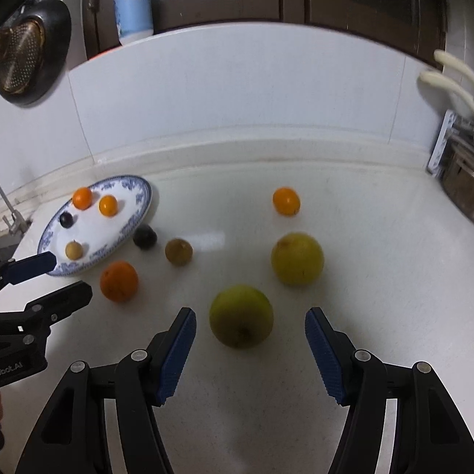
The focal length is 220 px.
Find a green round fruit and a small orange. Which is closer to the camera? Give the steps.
Green round fruit: at (242, 313), depth ≈ 14.8 cm
Small orange: at (118, 282), depth ≈ 18.2 cm
Depths: 14.8 < 18.2
Answer: green round fruit
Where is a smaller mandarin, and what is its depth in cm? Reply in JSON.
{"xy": [108, 203], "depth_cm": 27.5}
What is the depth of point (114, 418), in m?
0.12
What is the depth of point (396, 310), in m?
0.19
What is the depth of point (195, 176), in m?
0.35
